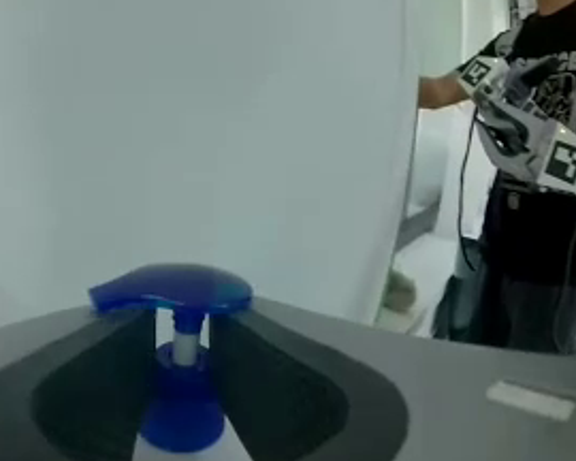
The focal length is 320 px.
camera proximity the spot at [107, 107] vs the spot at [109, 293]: The spot at [109, 293]
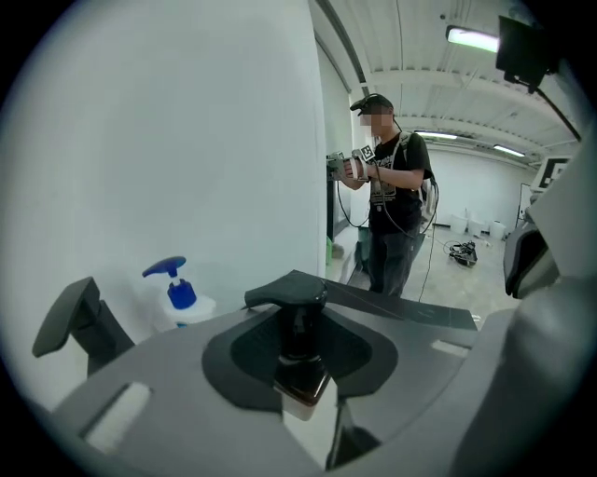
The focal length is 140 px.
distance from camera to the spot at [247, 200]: 10 in
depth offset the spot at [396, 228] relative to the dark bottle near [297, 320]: 20 in
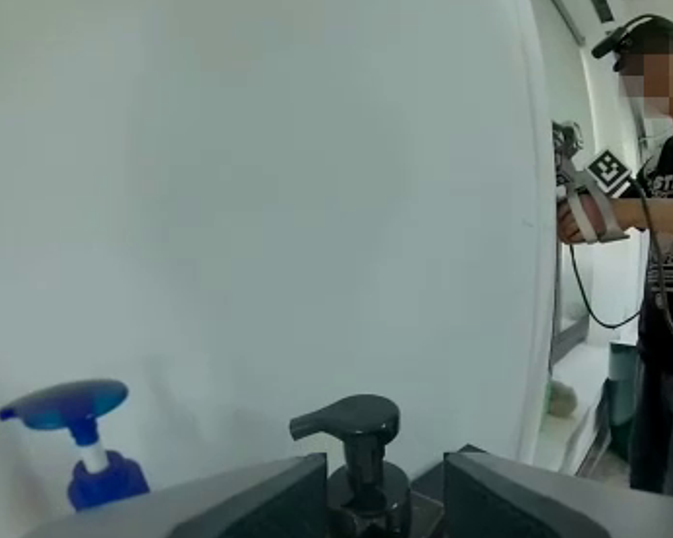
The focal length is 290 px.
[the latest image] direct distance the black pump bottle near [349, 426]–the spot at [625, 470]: 61 in
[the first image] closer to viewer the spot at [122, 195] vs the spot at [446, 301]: The spot at [122, 195]
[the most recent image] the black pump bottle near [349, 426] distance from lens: 4 in
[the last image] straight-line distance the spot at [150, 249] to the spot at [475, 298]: 11 in
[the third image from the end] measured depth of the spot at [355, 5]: 13 in
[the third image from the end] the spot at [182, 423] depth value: 4 in
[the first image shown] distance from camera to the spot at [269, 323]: 4 in
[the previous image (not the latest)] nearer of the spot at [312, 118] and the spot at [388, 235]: The spot at [312, 118]
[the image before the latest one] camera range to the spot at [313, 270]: 22 in
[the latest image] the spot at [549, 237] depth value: 16 in
